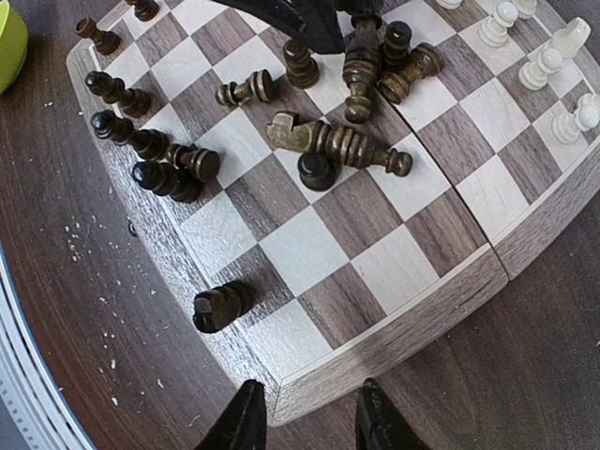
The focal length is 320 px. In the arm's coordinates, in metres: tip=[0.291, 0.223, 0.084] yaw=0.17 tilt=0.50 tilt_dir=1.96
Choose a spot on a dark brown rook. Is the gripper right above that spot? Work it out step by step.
Dark brown rook: at (107, 41)
Where the gripper would land: (321, 347)
Error right in the picture ≈ -0.131 m
Error up in the picture ≈ 0.177 m
Picture right, in the arm's axes = (cos(yaw), sin(yaw)) = (cos(0.17), sin(0.17)) = (0.986, 0.169)
Picture up, in the arm's axes = (-sin(yaw), cos(yaw)) = (-0.169, 0.986)
Move = error right × picture right + error up × picture up = -0.131 × (0.986, 0.169) + 0.177 × (-0.169, 0.986) = (-0.159, 0.152) m
Target = tip + move = (0.291, 0.223) + (-0.159, 0.152) = (0.132, 0.375) m
Distance to move = √((-0.159)² + 0.152²) = 0.220 m
Lined up (within 0.02 m)? 0.220 ≥ 0.02, so no
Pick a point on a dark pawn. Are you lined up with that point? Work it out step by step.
Dark pawn: at (161, 178)
Where the gripper would land: (321, 347)
Error right in the picture ≈ -0.060 m
Error up in the picture ≈ 0.074 m
Picture right, in the arm's axes = (cos(yaw), sin(yaw)) = (cos(0.17), sin(0.17)) = (0.986, 0.169)
Picture up, in the arm's axes = (-sin(yaw), cos(yaw)) = (-0.169, 0.986)
Move = error right × picture right + error up × picture up = -0.060 × (0.986, 0.169) + 0.074 × (-0.169, 0.986) = (-0.072, 0.063) m
Target = tip + move = (0.291, 0.223) + (-0.072, 0.063) = (0.219, 0.286) m
Distance to move = √((-0.072)² + 0.063²) = 0.096 m
Lined up (within 0.02 m)? 0.096 ≥ 0.02, so no
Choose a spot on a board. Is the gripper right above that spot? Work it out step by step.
Board: at (369, 266)
Where the gripper would land: (321, 347)
Error right in the picture ≈ 0.023 m
Error up in the picture ≈ 0.038 m
Picture right, in the arm's axes = (cos(yaw), sin(yaw)) = (cos(0.17), sin(0.17)) = (0.986, 0.169)
Picture up, in the arm's axes = (-sin(yaw), cos(yaw)) = (-0.169, 0.986)
Move = error right × picture right + error up × picture up = 0.023 × (0.986, 0.169) + 0.038 × (-0.169, 0.986) = (0.016, 0.041) m
Target = tip + move = (0.291, 0.223) + (0.016, 0.041) = (0.307, 0.264) m
Distance to move = √(0.016² + 0.041²) = 0.044 m
Lined up (within 0.02 m)? 0.044 ≥ 0.02, so no
